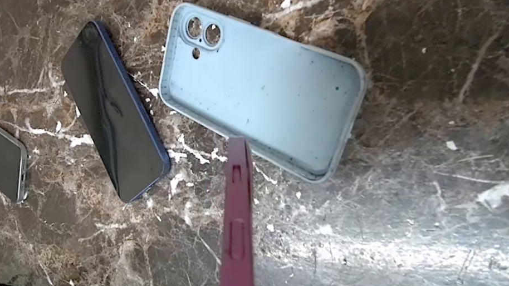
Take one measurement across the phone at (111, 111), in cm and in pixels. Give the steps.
Real size ≈ 14.7 cm
Opposite edges: (75, 38), (149, 187)
Apparent size = √((149 - 75)² + (187 - 38)²) = 166 px
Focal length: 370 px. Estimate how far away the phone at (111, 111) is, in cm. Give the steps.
Depth = focal length × real size / apparent size = 370 × 14.7 / 166 = 32.8 cm
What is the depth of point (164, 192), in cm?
31.7
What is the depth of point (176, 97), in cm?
29.6
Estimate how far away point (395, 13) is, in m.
0.205
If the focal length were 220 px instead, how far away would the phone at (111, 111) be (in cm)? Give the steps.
Depth = focal length × real size / apparent size = 220 × 14.7 / 166 = 19.5 cm
